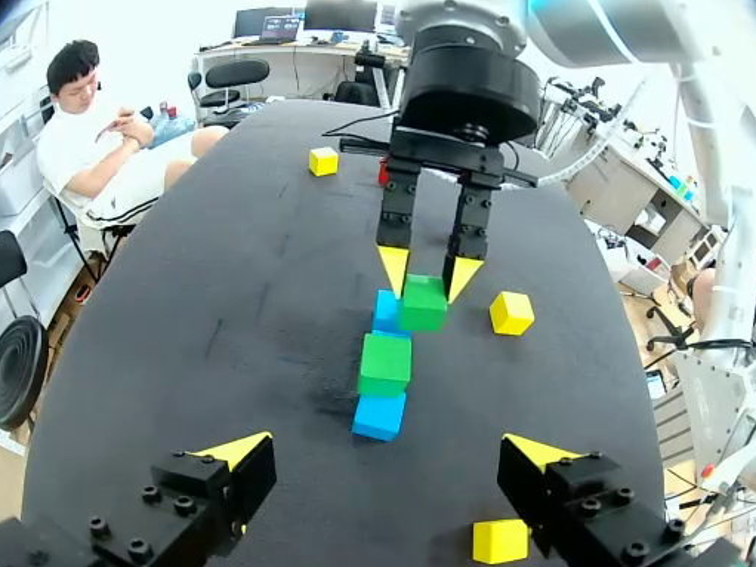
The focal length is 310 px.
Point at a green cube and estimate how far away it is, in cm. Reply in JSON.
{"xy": [386, 354], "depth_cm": 19.4}
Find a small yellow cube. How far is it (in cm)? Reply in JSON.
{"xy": [323, 159], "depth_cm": 36.9}
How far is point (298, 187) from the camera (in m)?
0.369
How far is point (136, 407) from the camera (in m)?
0.189
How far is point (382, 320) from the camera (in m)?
0.243
